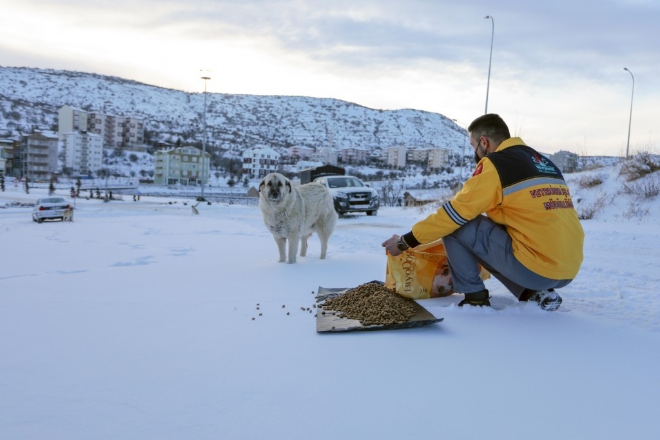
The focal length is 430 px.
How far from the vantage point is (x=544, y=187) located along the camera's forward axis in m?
2.84

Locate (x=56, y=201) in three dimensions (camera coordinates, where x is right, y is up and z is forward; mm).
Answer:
(-12541, 842, 19859)

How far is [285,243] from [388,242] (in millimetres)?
2948

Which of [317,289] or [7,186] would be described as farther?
[7,186]

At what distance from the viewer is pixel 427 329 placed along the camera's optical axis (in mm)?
2758

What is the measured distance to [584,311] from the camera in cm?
329

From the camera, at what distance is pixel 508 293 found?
380cm

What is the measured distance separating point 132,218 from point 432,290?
15098 millimetres

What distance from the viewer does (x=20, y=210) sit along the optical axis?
90.9 ft

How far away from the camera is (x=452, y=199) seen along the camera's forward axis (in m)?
3.00

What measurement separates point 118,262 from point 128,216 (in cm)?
1417

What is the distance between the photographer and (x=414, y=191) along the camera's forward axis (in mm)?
44031

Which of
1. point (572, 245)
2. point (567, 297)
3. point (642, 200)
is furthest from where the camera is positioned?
point (642, 200)

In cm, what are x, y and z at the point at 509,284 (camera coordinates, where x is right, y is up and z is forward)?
(138, -50, 333)

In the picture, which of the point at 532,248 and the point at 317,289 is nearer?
the point at 532,248

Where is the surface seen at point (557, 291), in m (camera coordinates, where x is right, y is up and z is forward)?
(2.13, -0.67, 4.07)

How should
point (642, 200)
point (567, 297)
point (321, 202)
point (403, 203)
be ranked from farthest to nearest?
1. point (403, 203)
2. point (642, 200)
3. point (321, 202)
4. point (567, 297)

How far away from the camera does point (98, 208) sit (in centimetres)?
2597

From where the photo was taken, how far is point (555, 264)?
281 centimetres

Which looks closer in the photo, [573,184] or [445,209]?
[445,209]

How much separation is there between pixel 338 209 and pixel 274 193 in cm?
1068

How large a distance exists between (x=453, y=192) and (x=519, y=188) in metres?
16.2

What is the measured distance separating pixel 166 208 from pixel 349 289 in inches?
860
